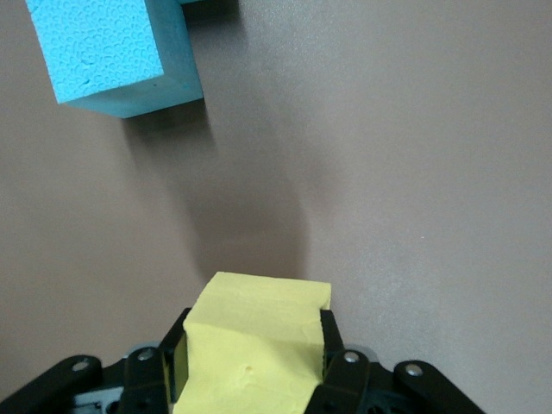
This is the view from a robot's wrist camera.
Input: Work out whether the point at (304,58) or the yellow block at (254,346) is the more distant one.
Output: the point at (304,58)
Input: camera to the point at (368,71) distance pls
Use cm.
Output: 20.6 cm
Input: Work out how far the point at (47,296) is from the camera's viewpoint. Use cm.
Output: 25.6 cm
Input: the depth at the point at (526,260) (cm)?
Output: 21.4 cm
Input: Taking 40 cm as the threshold, is the point at (341,265) beyond it from the camera? Write 1 for yes and 0 for no.
Output: 0
Input: how far between the yellow block at (254,346) and the point at (341,265)
Use cm.
Output: 11.6 cm
